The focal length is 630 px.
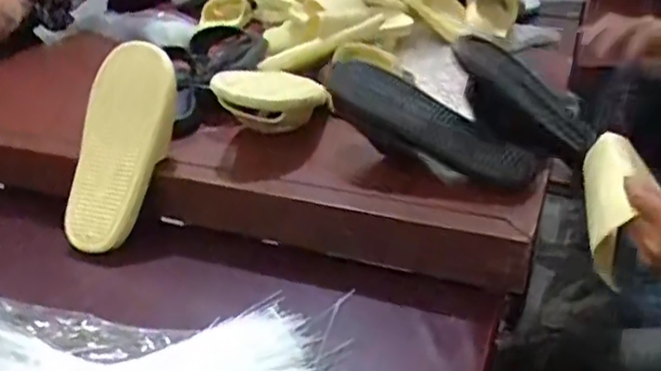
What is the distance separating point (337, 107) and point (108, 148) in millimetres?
283

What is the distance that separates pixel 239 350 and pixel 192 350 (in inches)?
1.69

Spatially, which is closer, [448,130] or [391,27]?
[448,130]

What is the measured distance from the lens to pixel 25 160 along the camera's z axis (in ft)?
2.564

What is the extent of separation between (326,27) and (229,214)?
61.4cm

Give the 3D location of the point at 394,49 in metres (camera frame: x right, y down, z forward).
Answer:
(0.121, -0.257, 1.195)

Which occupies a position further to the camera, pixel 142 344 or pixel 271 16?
pixel 271 16

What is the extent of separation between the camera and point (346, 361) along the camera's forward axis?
56.4cm

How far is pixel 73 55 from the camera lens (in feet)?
4.428

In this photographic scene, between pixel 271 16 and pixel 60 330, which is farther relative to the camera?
pixel 271 16

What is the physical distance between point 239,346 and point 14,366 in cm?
18.9

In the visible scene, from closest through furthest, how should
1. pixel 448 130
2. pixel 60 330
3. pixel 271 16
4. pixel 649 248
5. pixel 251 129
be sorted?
pixel 649 248, pixel 60 330, pixel 448 130, pixel 251 129, pixel 271 16

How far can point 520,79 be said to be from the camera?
75.7 cm

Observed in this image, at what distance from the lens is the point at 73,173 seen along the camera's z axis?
0.765 m

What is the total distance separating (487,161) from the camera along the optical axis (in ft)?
2.378

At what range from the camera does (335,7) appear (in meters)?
1.164

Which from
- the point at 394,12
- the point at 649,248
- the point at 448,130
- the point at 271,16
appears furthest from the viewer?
the point at 271,16

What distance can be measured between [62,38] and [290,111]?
82.5 cm

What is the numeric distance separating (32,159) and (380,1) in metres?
0.598

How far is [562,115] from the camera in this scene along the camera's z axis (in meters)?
0.776

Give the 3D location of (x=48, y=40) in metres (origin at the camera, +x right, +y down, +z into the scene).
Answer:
(-0.606, -0.312, 1.363)

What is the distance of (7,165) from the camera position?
78.7 centimetres

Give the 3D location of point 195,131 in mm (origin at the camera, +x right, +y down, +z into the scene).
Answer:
(-187, -75, 878)
